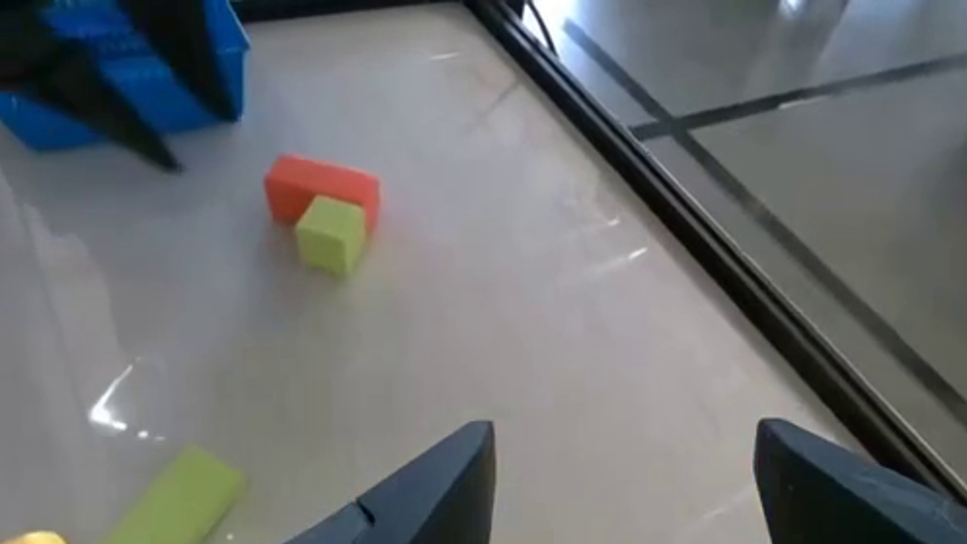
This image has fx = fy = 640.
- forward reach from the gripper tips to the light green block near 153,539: 0.120 meters.
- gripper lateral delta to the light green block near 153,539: 0.189 meters left.
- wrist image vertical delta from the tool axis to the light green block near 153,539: 0.112 meters down.
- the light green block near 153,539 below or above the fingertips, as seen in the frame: Below.
